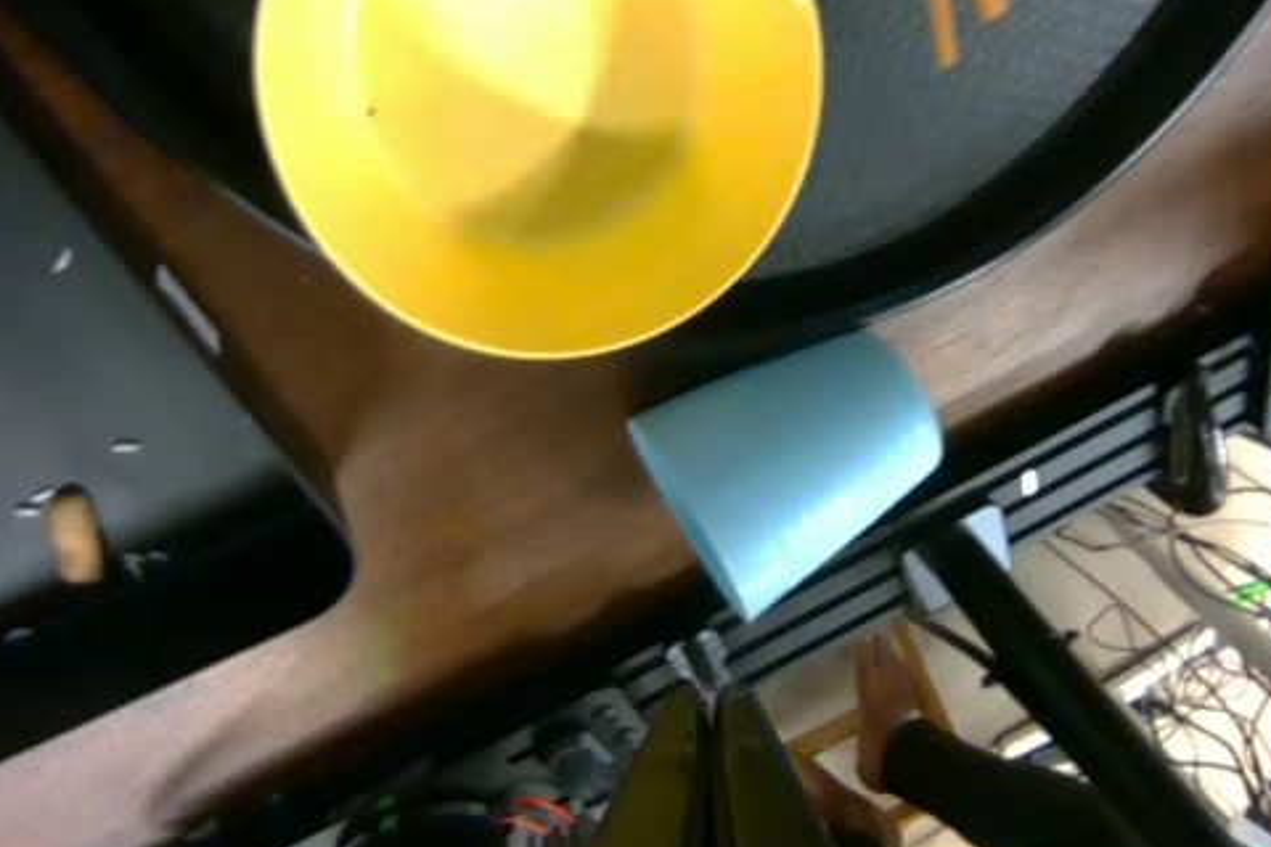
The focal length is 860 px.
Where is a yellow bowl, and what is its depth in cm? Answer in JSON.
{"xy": [538, 104], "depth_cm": 22.4}
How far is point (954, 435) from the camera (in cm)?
35.7
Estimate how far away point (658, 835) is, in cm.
6.3
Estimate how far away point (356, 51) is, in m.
0.20
